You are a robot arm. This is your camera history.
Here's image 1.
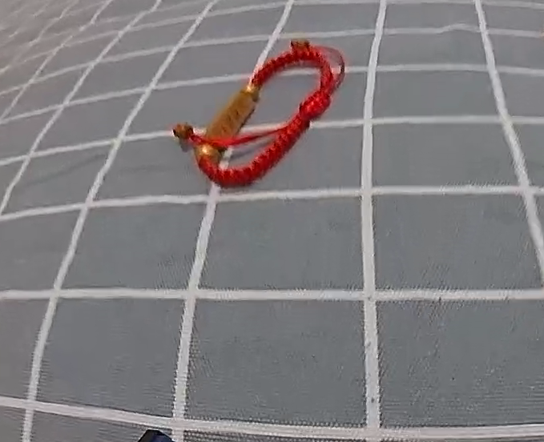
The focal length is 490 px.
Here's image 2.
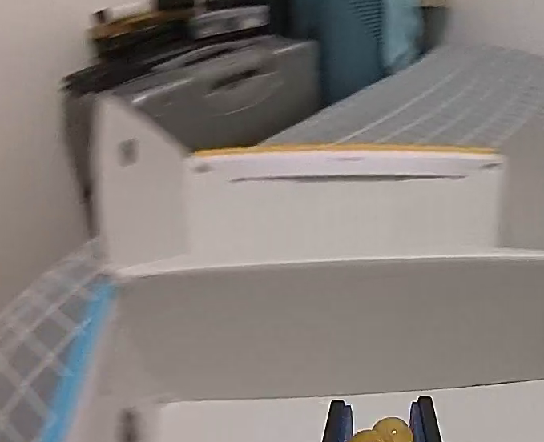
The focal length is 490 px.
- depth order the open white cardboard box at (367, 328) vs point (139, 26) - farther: point (139, 26)
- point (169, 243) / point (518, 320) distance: 11.7 inches
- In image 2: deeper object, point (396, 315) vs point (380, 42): point (380, 42)
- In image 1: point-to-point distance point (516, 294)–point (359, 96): 3.9 inches
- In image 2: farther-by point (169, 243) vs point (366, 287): 5.8 inches
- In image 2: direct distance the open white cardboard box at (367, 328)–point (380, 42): 36.3 inches
